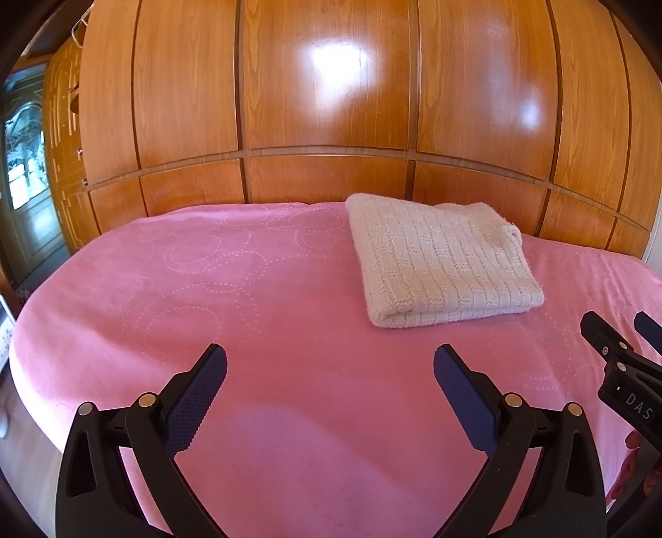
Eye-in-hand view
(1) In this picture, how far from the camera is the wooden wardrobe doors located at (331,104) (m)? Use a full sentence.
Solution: The wooden wardrobe doors located at (331,104) has a depth from the camera of 0.426 metres.
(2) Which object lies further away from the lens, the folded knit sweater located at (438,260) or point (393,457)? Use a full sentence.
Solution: Checking the folded knit sweater located at (438,260) against point (393,457), the farther from the camera turns out to be the folded knit sweater located at (438,260).
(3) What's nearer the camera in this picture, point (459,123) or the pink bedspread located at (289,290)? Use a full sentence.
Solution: Out of point (459,123) and the pink bedspread located at (289,290), closest to the camera is the pink bedspread located at (289,290).
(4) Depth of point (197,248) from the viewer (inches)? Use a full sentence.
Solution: From the lens, point (197,248) is about 15.4 inches away.
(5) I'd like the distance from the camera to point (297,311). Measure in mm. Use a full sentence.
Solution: Along the camera's viewing axis, point (297,311) is 283 millimetres out.
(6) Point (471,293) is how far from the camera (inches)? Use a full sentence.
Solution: The estimated depth of point (471,293) from the camera is 9.6 inches.
